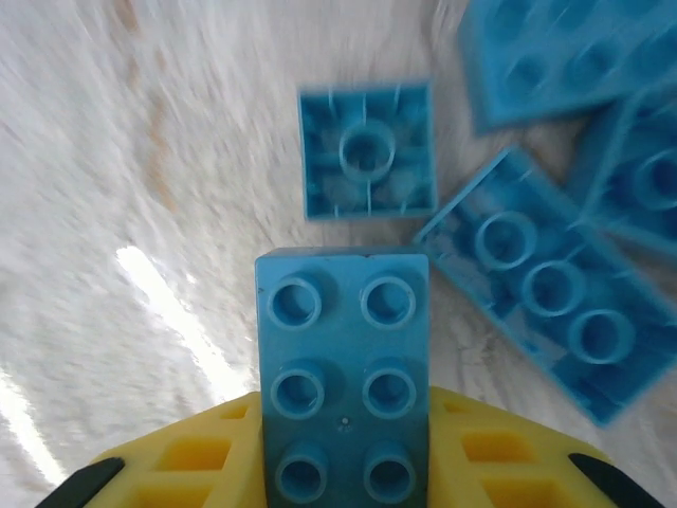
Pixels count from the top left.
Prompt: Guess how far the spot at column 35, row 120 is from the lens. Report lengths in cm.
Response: Approx. 12.8 centimetres.

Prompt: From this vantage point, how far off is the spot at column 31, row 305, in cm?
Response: Approx. 13.0 centimetres.

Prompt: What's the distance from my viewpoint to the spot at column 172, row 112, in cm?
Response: Approx. 12.5 centimetres.

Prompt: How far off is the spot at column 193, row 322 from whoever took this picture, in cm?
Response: Approx. 12.7 centimetres.

